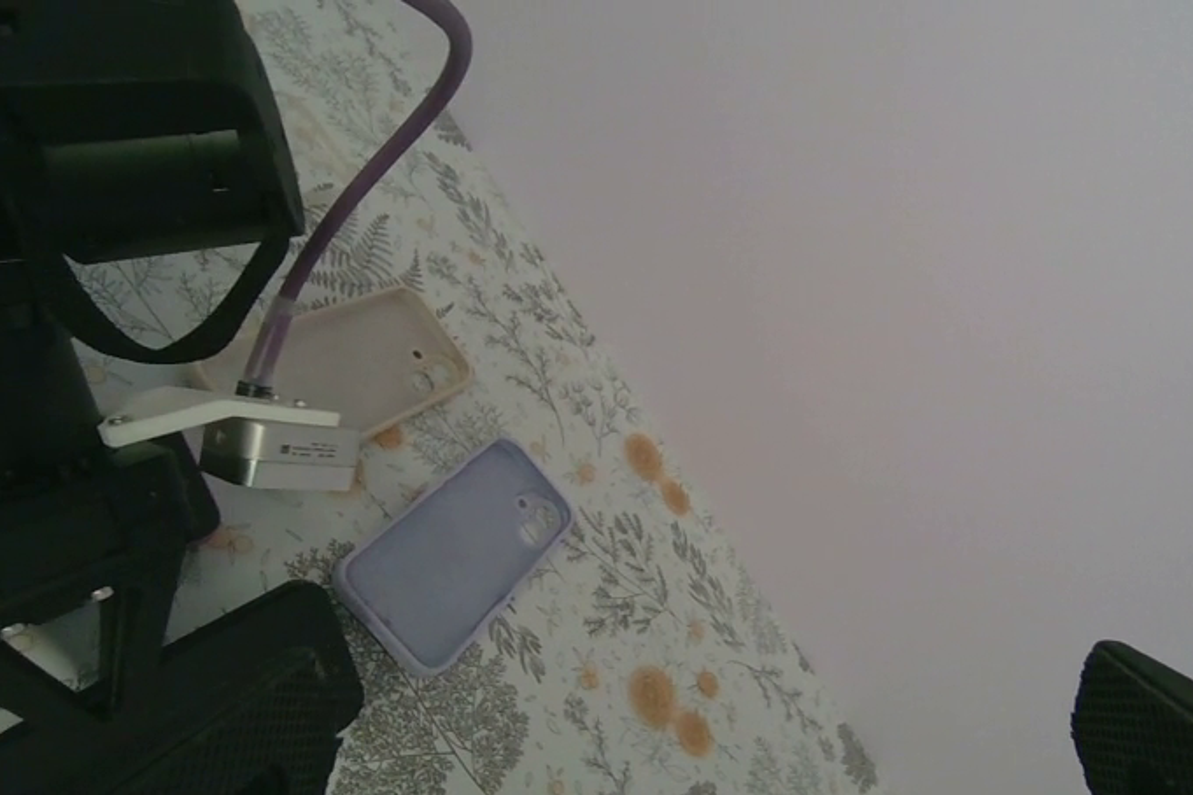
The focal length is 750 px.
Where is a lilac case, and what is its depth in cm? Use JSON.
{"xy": [428, 578], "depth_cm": 40.3}
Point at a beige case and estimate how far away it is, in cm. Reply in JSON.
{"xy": [370, 366], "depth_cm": 43.7}
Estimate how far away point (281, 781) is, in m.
0.084
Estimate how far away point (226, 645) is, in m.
0.274
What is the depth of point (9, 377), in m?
0.201
